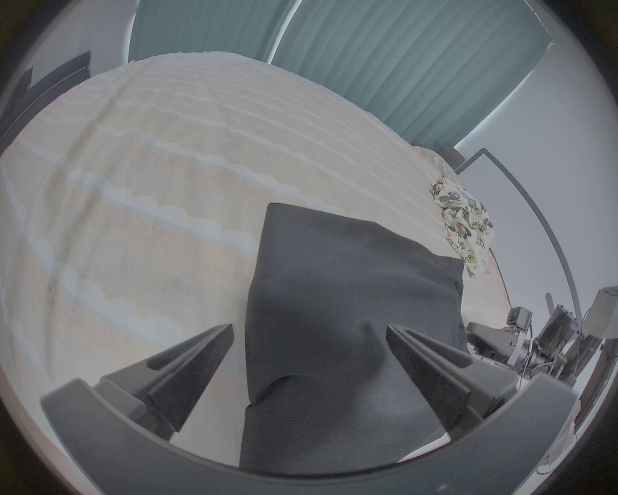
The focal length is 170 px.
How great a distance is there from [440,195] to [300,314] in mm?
612

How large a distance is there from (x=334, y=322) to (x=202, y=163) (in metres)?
0.179

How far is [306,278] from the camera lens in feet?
0.336

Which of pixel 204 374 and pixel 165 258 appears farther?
pixel 165 258

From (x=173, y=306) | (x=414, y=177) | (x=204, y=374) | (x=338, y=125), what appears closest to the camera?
(x=204, y=374)

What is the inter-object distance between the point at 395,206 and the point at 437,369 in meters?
0.277

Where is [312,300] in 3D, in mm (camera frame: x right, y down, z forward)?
(2, 31, 97)

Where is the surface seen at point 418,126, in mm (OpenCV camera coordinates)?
(1002, -1106, 1138)

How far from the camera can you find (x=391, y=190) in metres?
0.303

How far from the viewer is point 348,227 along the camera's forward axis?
146 millimetres

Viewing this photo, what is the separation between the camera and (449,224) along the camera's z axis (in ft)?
1.326

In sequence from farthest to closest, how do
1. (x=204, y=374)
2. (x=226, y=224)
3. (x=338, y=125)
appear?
1. (x=338, y=125)
2. (x=226, y=224)
3. (x=204, y=374)

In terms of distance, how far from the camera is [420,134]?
120.2 cm

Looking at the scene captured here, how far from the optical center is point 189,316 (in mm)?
82

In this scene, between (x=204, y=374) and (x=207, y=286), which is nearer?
(x=204, y=374)

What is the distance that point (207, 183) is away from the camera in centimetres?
12.9

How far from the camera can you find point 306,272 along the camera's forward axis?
0.345 ft

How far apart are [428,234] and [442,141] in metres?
1.745

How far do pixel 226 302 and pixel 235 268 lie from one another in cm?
2.5

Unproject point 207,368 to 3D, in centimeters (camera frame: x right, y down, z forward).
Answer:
(-4.8, 5.7, 6.1)

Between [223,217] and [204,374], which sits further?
[223,217]

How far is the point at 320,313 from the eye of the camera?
0.313 feet

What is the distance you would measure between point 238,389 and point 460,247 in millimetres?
513
